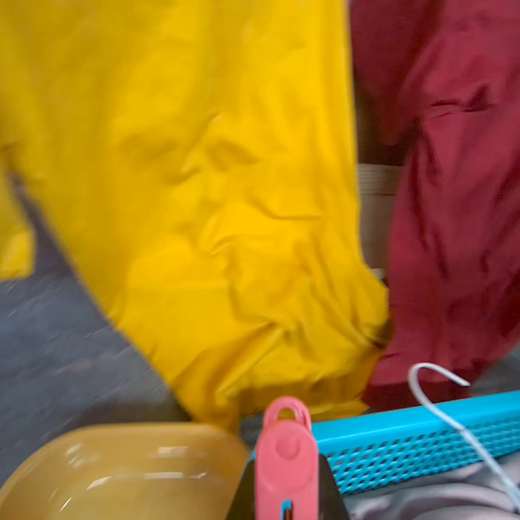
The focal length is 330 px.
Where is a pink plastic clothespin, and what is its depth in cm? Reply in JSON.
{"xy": [284, 484], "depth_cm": 6.4}
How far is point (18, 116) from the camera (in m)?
0.156
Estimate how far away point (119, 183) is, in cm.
25.1
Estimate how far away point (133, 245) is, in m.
0.301
